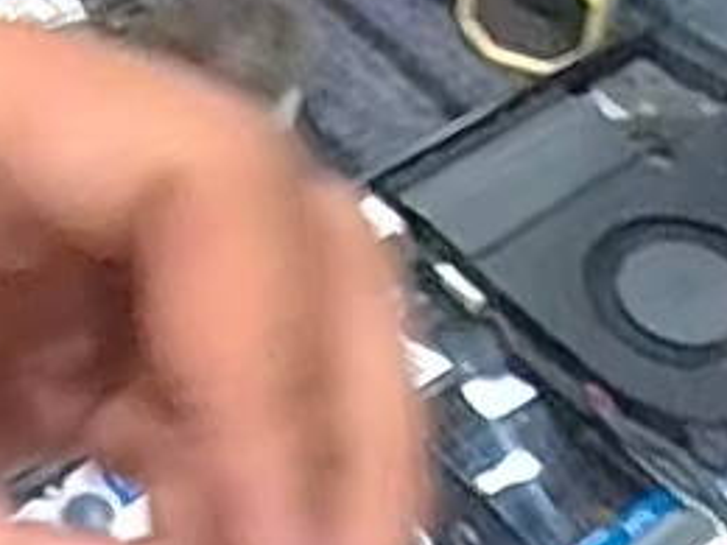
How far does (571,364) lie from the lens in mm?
356

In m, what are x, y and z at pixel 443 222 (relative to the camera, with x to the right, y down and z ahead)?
(0.017, -0.011, 0.372)

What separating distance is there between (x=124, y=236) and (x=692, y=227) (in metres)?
0.230

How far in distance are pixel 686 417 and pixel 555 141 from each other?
0.079 m

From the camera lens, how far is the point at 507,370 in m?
0.353

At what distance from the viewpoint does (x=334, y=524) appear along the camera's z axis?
0.171 m

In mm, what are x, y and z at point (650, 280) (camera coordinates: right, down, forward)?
(62, 2, 370)

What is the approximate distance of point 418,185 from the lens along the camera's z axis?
0.381 meters

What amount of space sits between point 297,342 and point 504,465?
172mm

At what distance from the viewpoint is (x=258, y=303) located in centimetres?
17.0

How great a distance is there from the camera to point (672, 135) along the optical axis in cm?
40.4

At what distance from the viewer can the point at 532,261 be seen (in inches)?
14.55

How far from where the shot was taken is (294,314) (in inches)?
6.79

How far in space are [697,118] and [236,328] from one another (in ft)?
0.862

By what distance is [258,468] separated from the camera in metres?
0.164

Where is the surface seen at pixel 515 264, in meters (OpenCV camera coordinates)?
(0.033, -0.002, 0.369)

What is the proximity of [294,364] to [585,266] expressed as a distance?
207 mm
